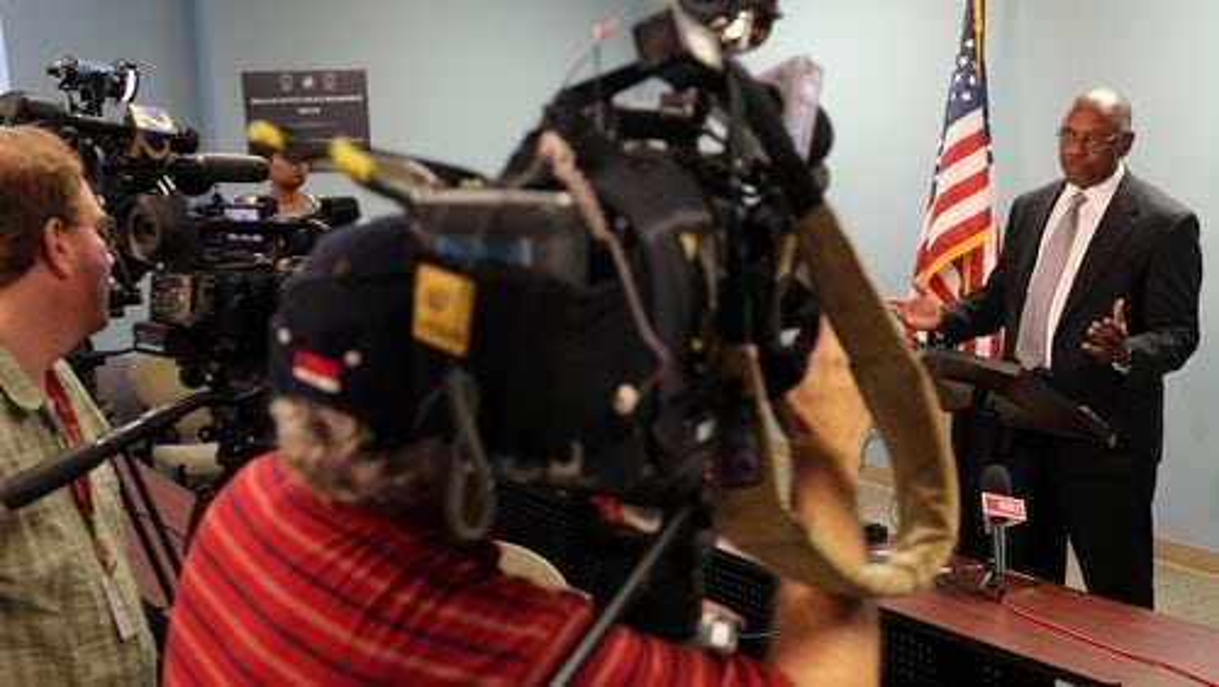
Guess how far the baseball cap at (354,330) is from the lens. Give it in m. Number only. 1.264
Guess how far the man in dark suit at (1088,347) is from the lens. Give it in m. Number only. 3.180
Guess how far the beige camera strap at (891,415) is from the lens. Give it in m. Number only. 1.433
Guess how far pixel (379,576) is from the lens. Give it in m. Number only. 1.317
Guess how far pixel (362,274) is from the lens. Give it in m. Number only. 1.266
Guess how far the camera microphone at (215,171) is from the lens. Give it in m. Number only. 2.177
